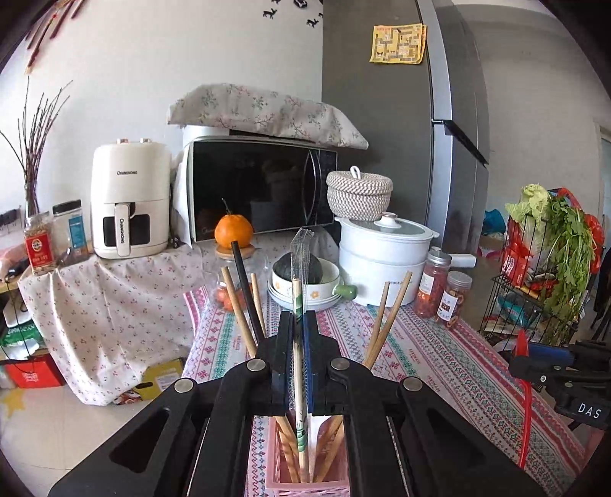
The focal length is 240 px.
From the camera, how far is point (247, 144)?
0.522 m.

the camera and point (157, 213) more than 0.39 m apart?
yep

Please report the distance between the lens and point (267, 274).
Around 0.546 m.

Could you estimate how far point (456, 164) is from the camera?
Approximately 0.589 m.

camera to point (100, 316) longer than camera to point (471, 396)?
yep

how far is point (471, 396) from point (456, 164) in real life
Around 0.668 m.

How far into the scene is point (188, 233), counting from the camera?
0.546 m, roughly.

